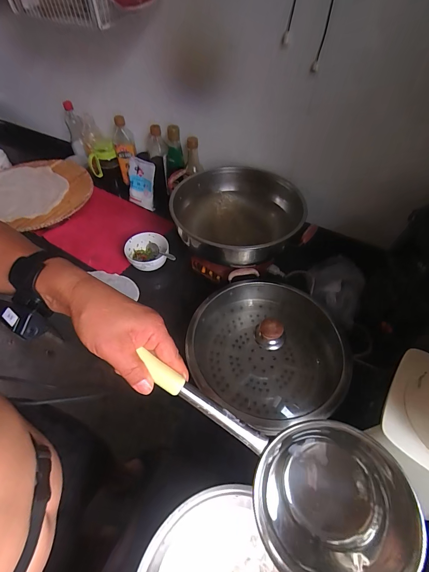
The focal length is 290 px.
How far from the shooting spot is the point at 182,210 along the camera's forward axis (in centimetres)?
76.8

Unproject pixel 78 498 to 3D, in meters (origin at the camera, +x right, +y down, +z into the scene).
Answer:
(-0.243, 0.379, 0.521)

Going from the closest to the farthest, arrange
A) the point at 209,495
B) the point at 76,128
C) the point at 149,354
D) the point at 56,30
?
the point at 149,354 < the point at 209,495 < the point at 56,30 < the point at 76,128

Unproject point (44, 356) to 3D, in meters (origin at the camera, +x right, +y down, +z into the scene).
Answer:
(-0.846, 0.353, 1.454)

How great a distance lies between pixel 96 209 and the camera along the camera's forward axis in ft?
3.095

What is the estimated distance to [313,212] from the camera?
1.108 m

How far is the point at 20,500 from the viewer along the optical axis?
0.270 metres

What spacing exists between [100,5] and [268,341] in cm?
70.9

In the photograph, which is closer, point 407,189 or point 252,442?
point 252,442

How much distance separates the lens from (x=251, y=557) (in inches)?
18.11

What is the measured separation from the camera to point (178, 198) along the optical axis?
2.465 ft

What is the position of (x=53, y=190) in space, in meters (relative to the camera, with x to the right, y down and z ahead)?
(-0.456, -0.270, 0.827)

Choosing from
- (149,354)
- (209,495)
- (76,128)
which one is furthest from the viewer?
(76,128)

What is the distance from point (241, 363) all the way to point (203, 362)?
0.087 meters

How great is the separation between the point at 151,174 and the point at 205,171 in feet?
0.686

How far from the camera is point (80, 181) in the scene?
84.9cm

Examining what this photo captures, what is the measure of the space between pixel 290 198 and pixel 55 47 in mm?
731

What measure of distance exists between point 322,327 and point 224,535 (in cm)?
47.5

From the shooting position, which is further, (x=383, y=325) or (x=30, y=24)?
(x=30, y=24)

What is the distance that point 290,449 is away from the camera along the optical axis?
37.7cm

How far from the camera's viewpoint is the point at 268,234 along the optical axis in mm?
788

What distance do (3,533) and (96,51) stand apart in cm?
91.0

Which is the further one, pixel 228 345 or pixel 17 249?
pixel 228 345
